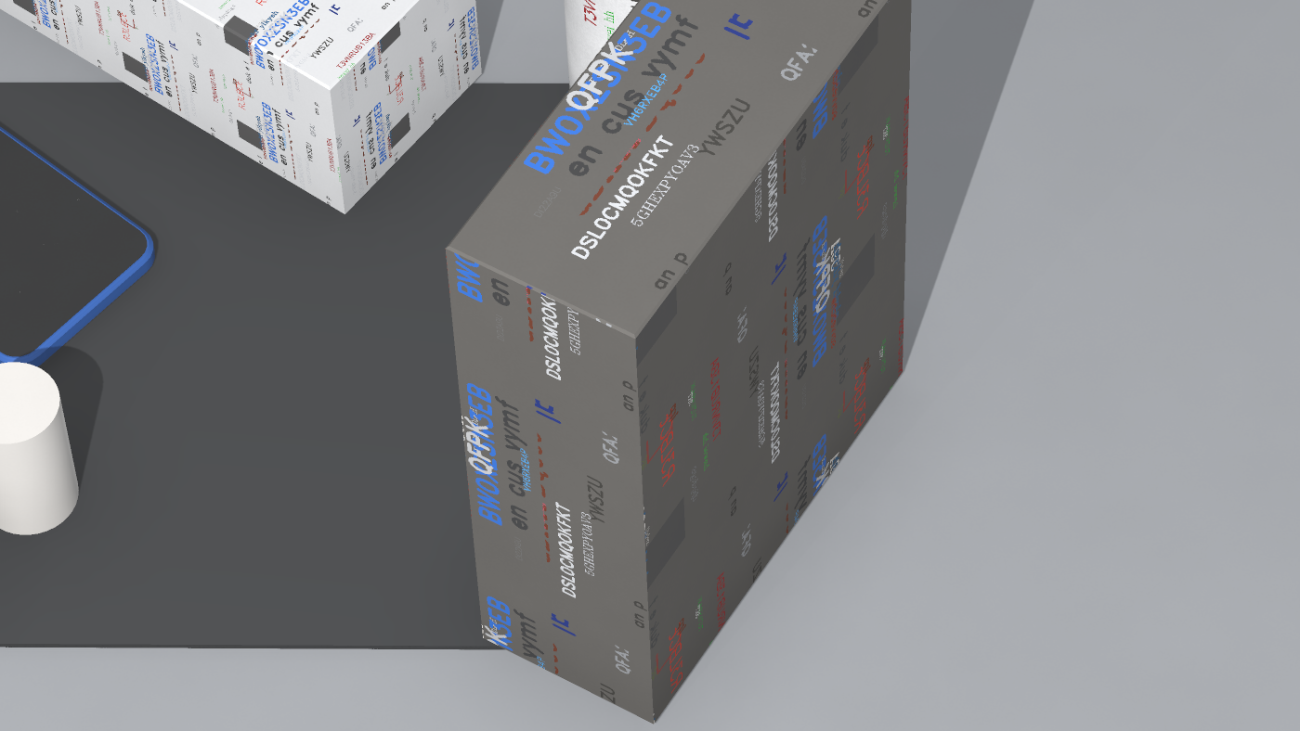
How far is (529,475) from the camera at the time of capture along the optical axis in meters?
1.576

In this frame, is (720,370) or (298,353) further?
(298,353)

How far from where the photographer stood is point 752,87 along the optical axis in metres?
1.534

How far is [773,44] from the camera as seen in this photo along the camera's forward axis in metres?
1.543

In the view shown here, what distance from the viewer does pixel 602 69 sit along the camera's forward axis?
1539 mm

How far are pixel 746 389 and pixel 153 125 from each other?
0.308m

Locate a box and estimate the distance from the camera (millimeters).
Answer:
[678,326], 1510 millimeters

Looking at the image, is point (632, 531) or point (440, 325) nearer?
point (632, 531)

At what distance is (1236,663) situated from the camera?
1.664 m

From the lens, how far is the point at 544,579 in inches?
63.80

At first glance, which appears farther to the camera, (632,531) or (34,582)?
(34,582)

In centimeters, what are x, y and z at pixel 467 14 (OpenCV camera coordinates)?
(-6.3, -12.2, 177.9)

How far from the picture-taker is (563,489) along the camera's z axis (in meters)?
1.571

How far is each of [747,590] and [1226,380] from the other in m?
0.182

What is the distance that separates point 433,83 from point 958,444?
0.227 meters

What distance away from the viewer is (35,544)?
1701 millimetres

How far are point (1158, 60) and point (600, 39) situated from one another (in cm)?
20.8

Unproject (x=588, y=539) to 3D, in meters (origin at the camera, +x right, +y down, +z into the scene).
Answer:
(-0.019, 0.054, 1.586)
